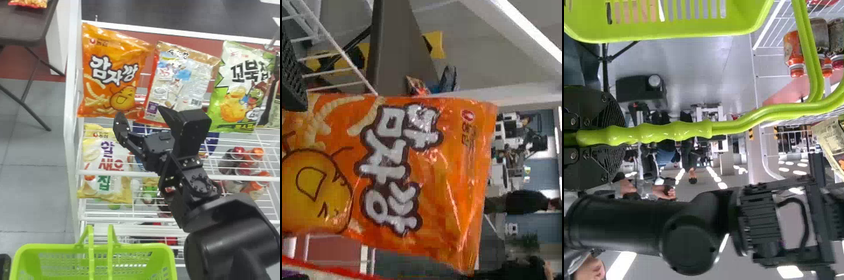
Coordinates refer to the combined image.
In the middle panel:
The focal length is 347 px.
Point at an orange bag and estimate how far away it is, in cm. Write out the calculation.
Pixel: (365, 177)
Opposite edges: (355, 239), (373, 95)
Apparent span = √((373 − 355)² + (239 − 95)²) = 145 px
True span ≈ 12.9 cm
Depth = focal length × true span / apparent span = 347 × 12.9 / 145 = 30.9 cm
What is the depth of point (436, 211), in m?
0.286
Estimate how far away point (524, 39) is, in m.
0.267
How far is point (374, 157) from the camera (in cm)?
28.4
